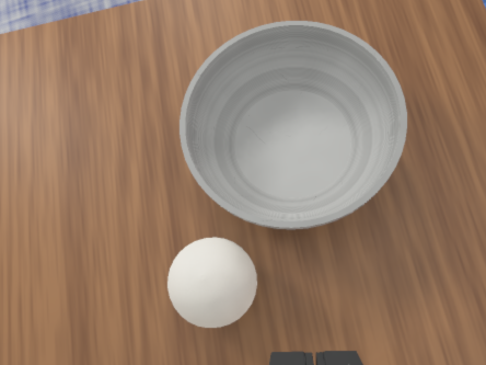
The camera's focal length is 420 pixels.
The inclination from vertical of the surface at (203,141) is 33°.
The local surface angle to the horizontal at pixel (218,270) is 21°.
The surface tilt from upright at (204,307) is 53°.
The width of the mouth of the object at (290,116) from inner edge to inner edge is 0.098 metres.
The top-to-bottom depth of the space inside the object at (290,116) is 0.029 metres.
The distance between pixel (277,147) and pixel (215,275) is 0.080 metres.
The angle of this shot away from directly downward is 20°.
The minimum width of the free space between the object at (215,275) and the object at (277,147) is 0.012 metres.
